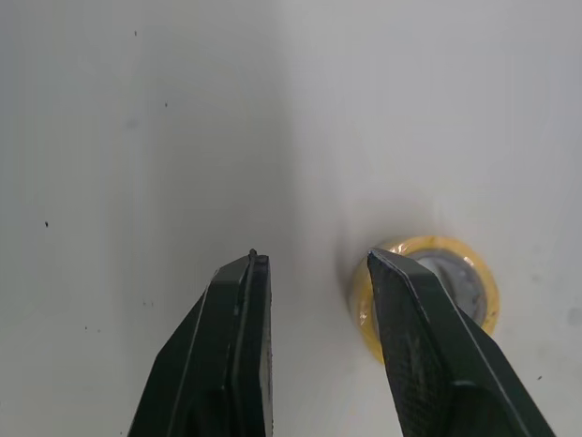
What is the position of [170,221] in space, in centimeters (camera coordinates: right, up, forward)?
(-3.9, -0.1, 11.8)

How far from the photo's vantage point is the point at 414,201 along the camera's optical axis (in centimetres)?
11.9

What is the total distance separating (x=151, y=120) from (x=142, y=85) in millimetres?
12

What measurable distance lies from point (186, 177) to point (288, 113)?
1.53 inches

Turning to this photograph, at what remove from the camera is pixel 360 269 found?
117 millimetres

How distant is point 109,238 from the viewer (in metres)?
0.119

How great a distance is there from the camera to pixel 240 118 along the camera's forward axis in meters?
0.119

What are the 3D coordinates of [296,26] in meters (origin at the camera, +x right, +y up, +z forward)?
(0.002, 0.062, 0.119)

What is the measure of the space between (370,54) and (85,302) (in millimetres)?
123

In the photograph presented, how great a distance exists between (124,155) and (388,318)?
0.094 metres

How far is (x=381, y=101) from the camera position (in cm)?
11.9

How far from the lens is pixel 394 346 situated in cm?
7.9

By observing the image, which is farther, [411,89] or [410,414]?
[411,89]

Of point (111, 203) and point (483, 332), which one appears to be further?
point (111, 203)

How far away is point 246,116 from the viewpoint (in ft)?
0.391

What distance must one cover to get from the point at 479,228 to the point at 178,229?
0.318 feet

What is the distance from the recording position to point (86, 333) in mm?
118

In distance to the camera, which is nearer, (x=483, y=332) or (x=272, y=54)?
(x=483, y=332)

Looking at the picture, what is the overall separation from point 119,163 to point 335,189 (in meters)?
0.070

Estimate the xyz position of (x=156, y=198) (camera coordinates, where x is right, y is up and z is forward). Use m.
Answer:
(-0.043, 0.007, 0.118)

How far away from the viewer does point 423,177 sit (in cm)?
11.9
